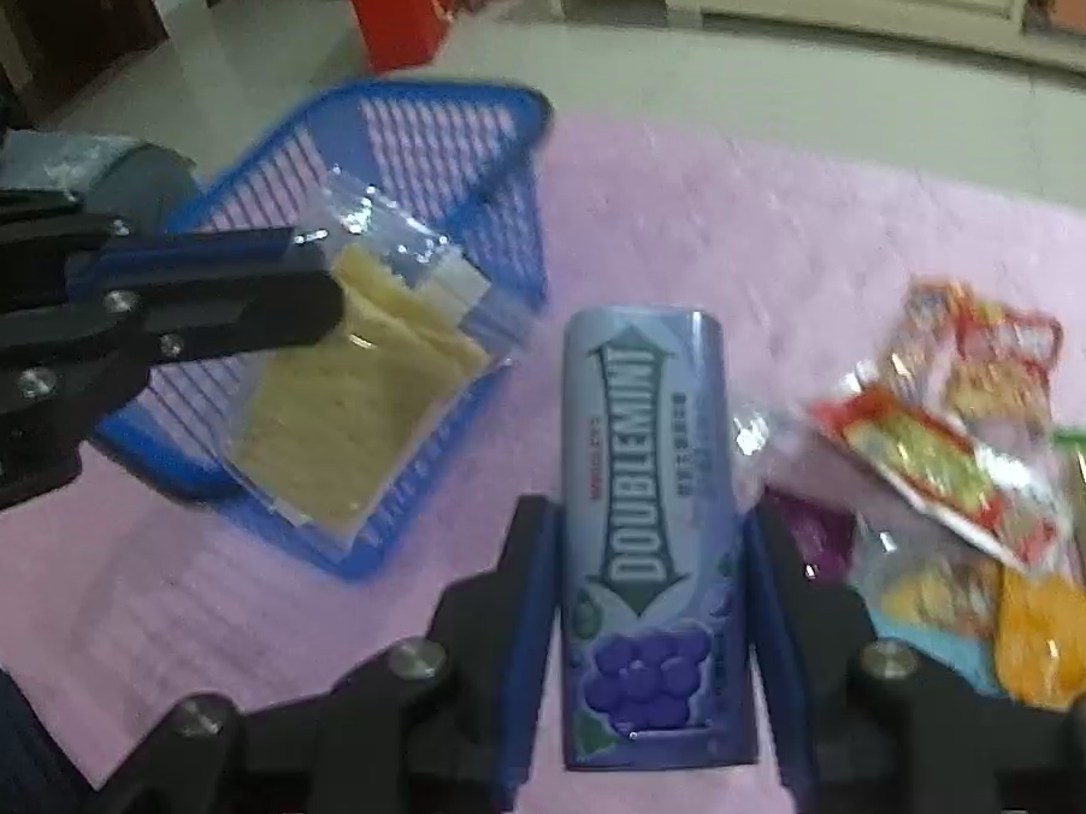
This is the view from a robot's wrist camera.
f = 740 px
Query: To get the blue basket at pixel (x=449, y=151) over to the purple Doublemint gum pack, would it have to go right or left in the image?
Result: right
Query: To get to the purple Doublemint gum pack, which way along the depth axis does the blue basket at pixel (x=449, y=151) move, closer to the camera or farther from it?
Result: closer
Query: Suppose the fingers open to 5 cm. Is the purple Doublemint gum pack too wide to slip between them? Return a boolean.
Result: false
Query: The blue basket at pixel (x=449, y=151) is the goal: which vertical direction on screen gets the purple Doublemint gum pack there?
Result: up
